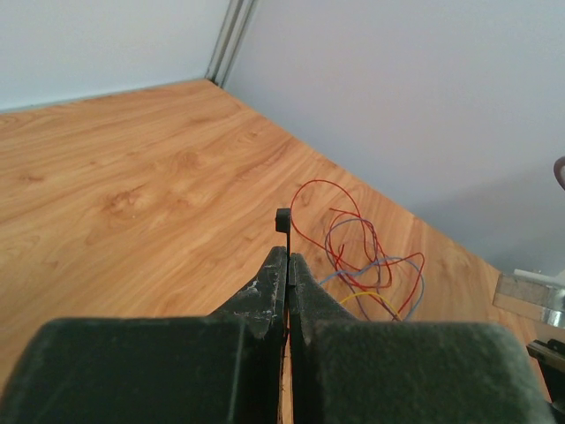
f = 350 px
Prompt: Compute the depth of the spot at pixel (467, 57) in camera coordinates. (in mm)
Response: 534 mm.

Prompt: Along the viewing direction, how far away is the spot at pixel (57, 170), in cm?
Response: 31 cm.

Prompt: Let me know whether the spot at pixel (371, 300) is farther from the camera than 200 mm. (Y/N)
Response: Y.

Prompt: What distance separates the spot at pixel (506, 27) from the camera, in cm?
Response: 50 cm.

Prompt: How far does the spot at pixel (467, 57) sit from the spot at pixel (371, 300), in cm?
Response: 42 cm.

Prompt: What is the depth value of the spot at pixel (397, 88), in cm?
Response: 59 cm.

